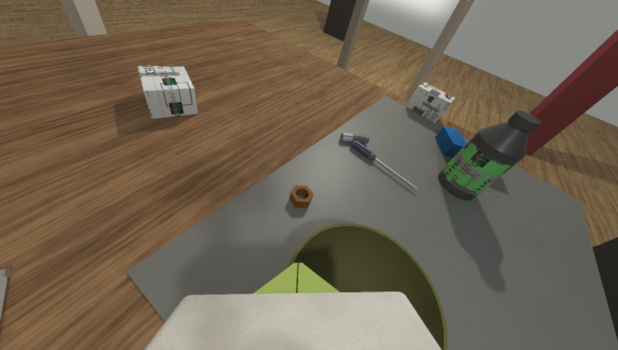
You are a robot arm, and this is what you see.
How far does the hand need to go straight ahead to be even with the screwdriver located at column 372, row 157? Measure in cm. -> Around 22.4 cm forward.
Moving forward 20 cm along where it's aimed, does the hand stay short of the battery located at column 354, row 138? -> yes
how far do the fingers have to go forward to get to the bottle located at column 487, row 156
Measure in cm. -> 16.0 cm from the fingertips.
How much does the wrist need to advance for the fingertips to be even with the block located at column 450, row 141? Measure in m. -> I'd say 0.286 m.
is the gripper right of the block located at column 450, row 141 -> no
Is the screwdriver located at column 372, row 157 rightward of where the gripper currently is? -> yes
